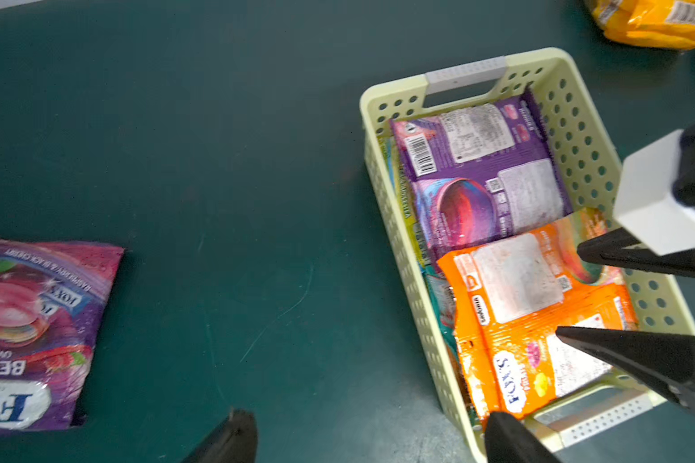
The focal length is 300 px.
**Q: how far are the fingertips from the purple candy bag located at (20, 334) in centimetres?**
32.0 centimeters, roughly.

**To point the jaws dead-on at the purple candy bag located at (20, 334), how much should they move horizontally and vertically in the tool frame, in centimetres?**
You'd move 28.4 centimeters left and 7.2 centimeters down.

